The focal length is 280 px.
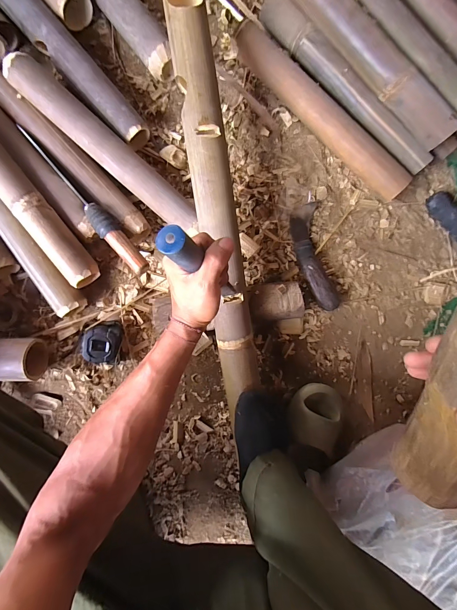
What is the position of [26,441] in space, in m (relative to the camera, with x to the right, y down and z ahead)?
(-0.242, 0.164, 0.340)

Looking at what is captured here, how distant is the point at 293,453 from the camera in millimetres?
513

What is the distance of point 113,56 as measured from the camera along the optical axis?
0.536m

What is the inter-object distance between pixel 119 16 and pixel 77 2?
89 millimetres

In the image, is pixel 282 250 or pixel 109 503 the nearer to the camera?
pixel 109 503

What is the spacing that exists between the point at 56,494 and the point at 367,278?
0.587 m

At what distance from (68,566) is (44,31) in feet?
2.383

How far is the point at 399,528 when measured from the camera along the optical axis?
0.463 meters

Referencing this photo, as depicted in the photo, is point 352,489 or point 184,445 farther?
point 184,445

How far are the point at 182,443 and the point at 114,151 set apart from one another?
54.0 centimetres

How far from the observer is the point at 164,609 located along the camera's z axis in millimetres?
288

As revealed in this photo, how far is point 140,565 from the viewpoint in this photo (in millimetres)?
321

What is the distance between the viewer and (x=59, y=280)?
481mm

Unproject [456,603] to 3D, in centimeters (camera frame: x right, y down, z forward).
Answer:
(38.1, 49.8, 47.4)

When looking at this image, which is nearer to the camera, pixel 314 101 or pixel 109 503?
pixel 109 503

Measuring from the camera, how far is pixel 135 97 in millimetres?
544

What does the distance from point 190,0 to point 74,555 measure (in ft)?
2.260

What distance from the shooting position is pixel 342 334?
0.582 meters

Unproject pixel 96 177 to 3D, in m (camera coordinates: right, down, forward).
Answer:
(-0.229, -0.221, 0.493)

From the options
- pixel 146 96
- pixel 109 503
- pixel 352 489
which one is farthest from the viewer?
pixel 146 96

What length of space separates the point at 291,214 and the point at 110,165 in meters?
0.344

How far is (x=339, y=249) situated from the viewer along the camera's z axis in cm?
57.7

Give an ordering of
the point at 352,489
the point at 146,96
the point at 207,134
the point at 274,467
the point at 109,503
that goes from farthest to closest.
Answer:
the point at 146,96 > the point at 352,489 > the point at 207,134 > the point at 274,467 > the point at 109,503
